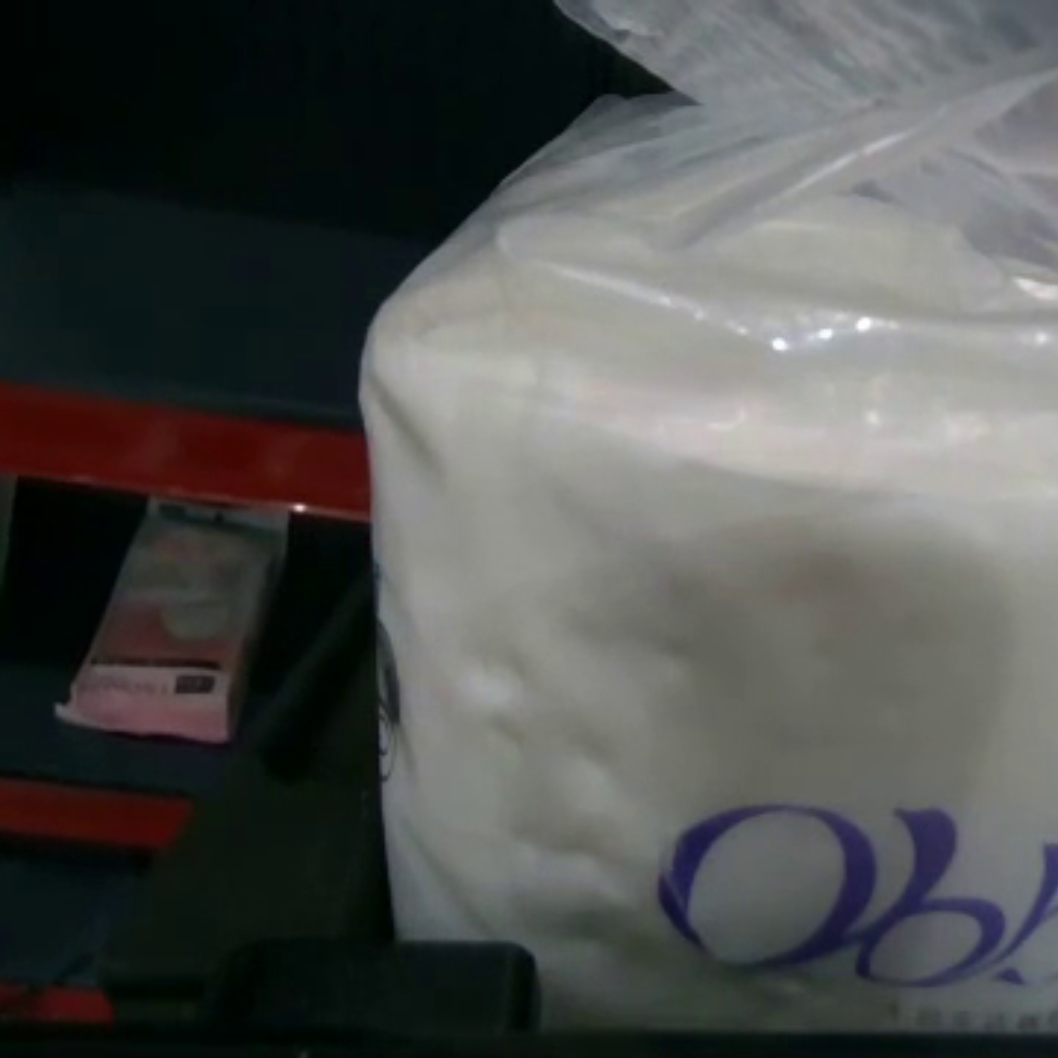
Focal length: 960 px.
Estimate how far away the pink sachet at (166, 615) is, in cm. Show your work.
True size ≈ 11.9 cm
Endpoints: (111, 600), (252, 640)
Size in pixels = √((252 − 111)² + (640 − 600)²) = 147 px
Distance = focal length × true size ÷ size in pixels = 960 × 11.9 ÷ 147 = 77.7 cm
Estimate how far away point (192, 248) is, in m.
0.454
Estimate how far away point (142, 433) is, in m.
0.389
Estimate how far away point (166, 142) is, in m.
0.495
